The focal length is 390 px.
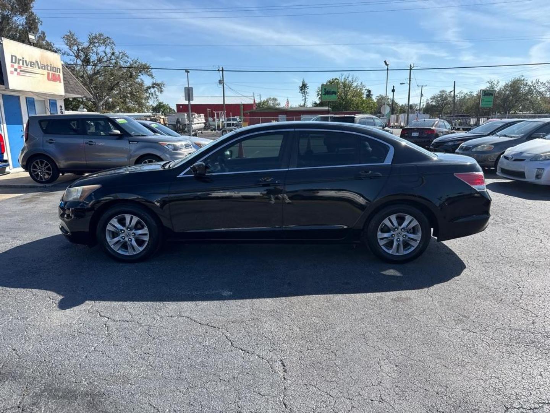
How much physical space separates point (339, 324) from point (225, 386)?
1.20 metres

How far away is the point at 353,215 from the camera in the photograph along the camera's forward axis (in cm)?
457

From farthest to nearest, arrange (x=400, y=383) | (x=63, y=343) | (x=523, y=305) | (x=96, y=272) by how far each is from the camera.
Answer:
(x=96, y=272)
(x=523, y=305)
(x=63, y=343)
(x=400, y=383)

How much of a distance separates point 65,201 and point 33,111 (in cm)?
1249

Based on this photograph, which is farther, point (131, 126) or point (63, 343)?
point (131, 126)

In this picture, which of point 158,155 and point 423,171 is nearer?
point 423,171

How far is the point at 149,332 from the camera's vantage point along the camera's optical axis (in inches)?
130

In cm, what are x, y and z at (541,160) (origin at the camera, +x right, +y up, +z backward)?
(586, 102, -861)

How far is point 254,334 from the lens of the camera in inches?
129

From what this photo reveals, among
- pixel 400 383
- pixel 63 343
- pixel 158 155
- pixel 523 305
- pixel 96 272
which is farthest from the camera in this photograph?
pixel 158 155

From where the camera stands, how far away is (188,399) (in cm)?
254

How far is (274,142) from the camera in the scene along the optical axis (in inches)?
185

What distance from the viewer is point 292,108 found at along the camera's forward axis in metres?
63.9

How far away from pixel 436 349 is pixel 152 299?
261cm

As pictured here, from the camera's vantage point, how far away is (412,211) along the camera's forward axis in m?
4.56

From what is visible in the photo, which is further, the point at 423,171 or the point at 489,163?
the point at 489,163

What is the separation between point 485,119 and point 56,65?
38450 mm

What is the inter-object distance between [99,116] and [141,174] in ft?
21.3

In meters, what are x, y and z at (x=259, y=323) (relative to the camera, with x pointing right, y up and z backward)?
(-0.14, -1.03, -3.43)

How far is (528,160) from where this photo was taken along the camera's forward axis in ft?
28.9

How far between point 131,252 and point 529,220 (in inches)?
249

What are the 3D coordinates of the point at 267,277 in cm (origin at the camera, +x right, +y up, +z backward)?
(-9, -79, -438)

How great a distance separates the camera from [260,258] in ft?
16.2
